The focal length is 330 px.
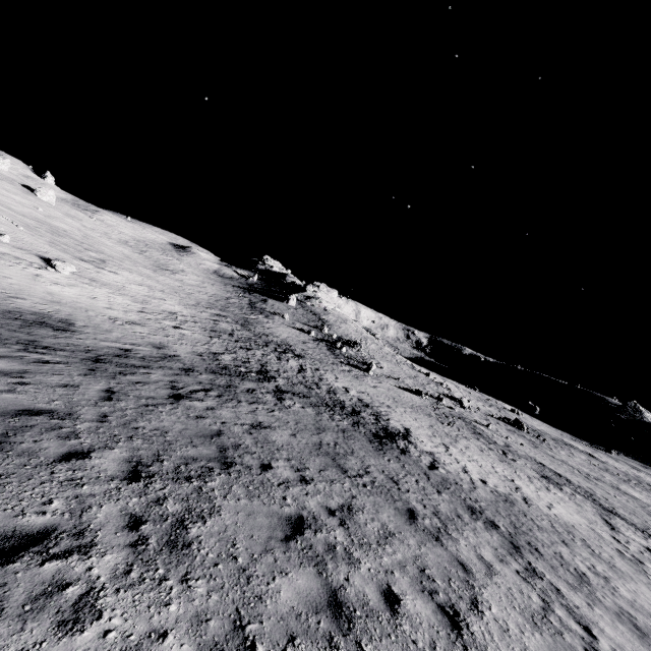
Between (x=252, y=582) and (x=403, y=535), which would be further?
(x=403, y=535)

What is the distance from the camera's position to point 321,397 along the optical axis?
2266 centimetres

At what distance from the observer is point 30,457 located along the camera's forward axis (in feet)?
17.0

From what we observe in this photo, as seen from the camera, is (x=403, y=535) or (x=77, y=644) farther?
(x=403, y=535)

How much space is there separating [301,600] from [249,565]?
87 cm

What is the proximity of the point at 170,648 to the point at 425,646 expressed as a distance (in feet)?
11.3

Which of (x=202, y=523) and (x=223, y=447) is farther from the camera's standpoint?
(x=223, y=447)

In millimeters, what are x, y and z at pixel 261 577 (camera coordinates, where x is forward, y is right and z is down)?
(4559, -890, 3526)

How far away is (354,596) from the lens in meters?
4.91

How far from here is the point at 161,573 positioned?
4004 millimetres

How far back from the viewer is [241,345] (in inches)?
1198

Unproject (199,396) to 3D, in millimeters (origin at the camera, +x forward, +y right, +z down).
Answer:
(12625, -4872, 2742)

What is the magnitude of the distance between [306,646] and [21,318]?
16693mm

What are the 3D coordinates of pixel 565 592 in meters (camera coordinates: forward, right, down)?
(8.23, 6.05, 6.75)

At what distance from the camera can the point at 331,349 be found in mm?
55156

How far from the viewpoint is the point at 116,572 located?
376 centimetres

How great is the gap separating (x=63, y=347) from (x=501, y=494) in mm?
20008

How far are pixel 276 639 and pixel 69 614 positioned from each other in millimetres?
2134

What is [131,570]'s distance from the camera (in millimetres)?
3873

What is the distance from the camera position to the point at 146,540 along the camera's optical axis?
443 centimetres

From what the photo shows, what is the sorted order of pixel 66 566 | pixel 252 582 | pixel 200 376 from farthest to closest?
pixel 200 376 → pixel 252 582 → pixel 66 566

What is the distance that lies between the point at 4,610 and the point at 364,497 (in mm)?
7376

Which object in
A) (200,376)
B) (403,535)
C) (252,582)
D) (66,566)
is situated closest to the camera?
(66,566)
